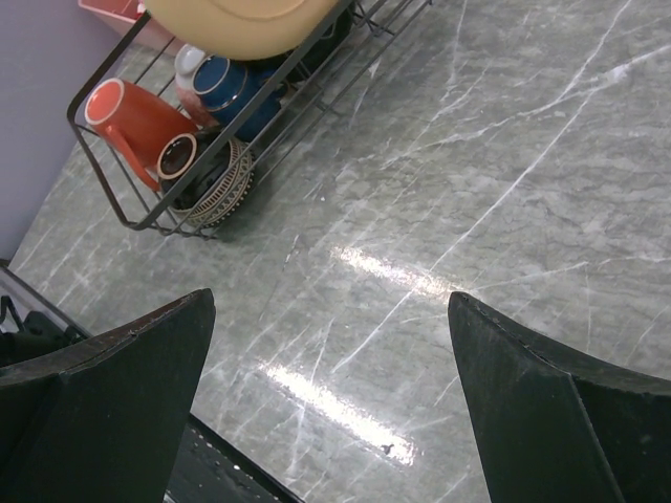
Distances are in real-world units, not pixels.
A straight line from the spot at (483, 327) to the spot at (413, 150) would be 32 centimetres long.
The Euclidean distance from the spot at (377, 198) to the spot at (635, 236) measures 21 centimetres.
Subtracting the depth of the spot at (362, 253) from that of the spot at (339, 105) gives 7 centimetres.
Measured from the camera, the closer of the spot at (483, 327) and the spot at (413, 150) is the spot at (483, 327).
Measured from the camera, the spot at (336, 157) is 44 centimetres away.
